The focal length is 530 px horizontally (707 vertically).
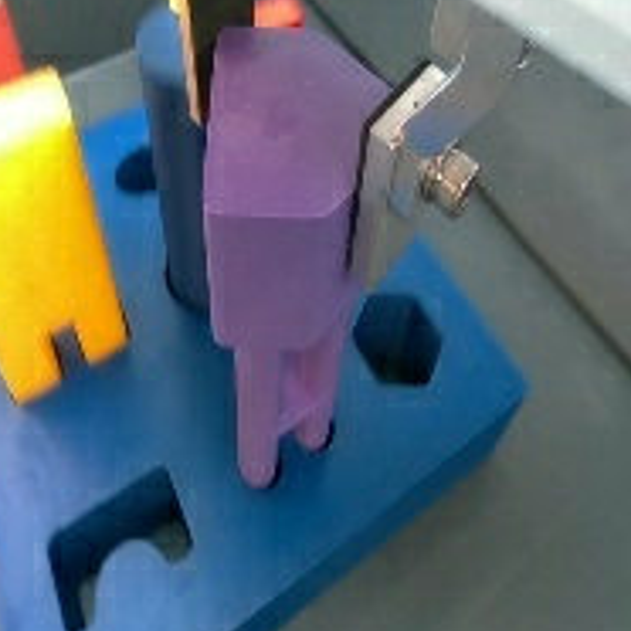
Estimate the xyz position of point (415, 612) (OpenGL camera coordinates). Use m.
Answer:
(0.045, -0.102, -0.253)

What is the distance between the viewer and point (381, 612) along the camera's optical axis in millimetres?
251

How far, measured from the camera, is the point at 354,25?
17.23 inches

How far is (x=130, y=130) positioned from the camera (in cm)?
30.3

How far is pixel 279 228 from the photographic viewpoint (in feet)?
0.359

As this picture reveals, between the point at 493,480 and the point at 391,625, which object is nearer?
the point at 391,625

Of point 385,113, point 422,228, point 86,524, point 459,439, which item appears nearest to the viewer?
point 385,113

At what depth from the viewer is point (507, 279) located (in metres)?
0.347

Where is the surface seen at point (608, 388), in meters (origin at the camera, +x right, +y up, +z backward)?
(0.166, -0.031, -0.317)

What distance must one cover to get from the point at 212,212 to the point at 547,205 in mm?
295

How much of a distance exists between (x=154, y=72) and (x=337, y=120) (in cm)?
8.8

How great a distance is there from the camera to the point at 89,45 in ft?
1.304

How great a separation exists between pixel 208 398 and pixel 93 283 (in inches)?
2.46

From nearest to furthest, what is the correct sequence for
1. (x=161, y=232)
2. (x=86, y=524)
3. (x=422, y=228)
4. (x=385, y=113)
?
(x=385, y=113) < (x=86, y=524) < (x=161, y=232) < (x=422, y=228)

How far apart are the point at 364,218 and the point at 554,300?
0.267 metres

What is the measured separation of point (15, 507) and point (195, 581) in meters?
0.076

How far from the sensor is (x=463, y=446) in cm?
23.8

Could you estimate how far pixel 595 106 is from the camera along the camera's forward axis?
332 millimetres

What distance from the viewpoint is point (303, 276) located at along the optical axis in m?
0.120

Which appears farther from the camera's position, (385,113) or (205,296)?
(205,296)

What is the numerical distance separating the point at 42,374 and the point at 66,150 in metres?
0.089

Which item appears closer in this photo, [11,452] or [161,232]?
[11,452]

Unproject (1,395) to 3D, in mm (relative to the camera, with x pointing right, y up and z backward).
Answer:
(-139, -27, -224)
